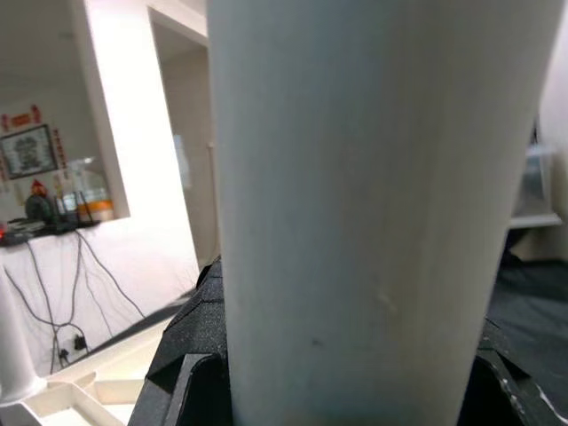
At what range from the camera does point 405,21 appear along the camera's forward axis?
4.1 centimetres

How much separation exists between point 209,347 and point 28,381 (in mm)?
555

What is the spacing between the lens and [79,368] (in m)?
0.508

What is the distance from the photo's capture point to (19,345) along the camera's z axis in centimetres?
47.6

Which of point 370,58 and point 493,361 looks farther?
point 493,361

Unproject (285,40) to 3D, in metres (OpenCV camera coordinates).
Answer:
(0.000, -0.021, 0.044)

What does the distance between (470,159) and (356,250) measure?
0.019 m

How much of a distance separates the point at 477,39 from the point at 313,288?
0.127ft

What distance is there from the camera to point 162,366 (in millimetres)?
62

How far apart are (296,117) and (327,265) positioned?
2.1cm

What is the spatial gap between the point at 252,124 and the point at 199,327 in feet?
0.133

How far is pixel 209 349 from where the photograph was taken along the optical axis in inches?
2.49

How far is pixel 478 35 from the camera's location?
0.042m

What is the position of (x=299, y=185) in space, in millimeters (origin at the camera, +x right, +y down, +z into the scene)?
(2, -4, 49)

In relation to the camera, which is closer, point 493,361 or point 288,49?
point 288,49

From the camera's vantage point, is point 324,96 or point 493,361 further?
point 493,361

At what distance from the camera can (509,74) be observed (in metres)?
0.044

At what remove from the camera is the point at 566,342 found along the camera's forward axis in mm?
461

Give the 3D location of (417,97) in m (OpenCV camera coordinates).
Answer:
(0.016, -0.014, 0.044)

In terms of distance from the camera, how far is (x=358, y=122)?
0.148ft
